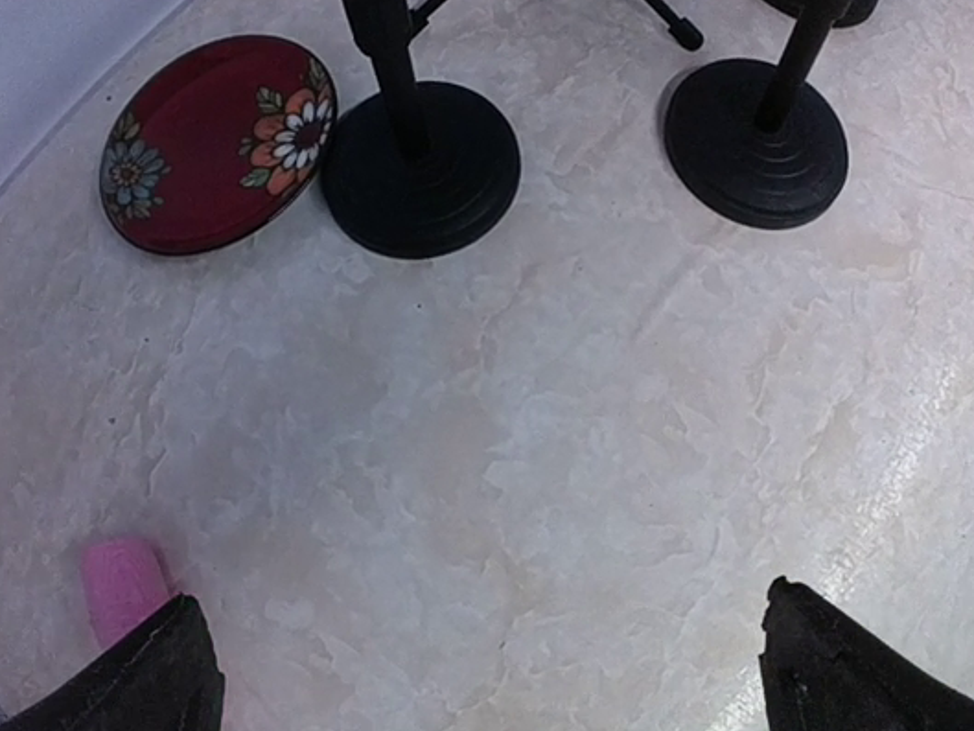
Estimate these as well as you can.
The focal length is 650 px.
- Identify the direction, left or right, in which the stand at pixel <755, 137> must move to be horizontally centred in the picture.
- Left
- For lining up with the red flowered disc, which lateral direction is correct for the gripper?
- Left
